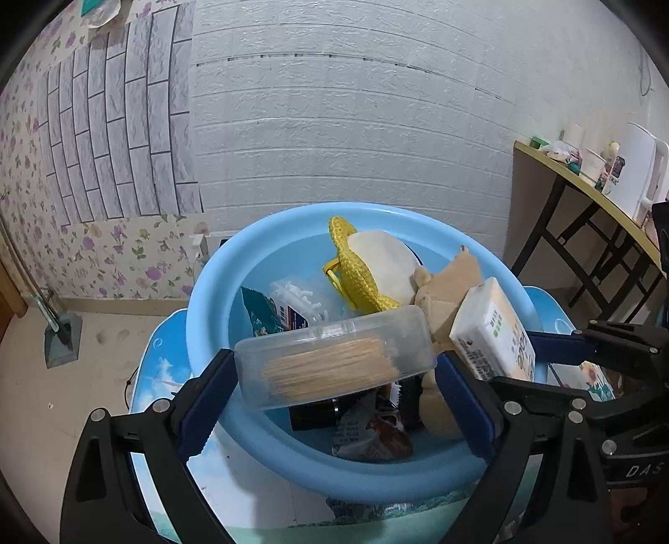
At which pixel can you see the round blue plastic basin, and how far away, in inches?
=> (x=268, y=268), 8.7 inches
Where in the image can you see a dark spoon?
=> not in the image
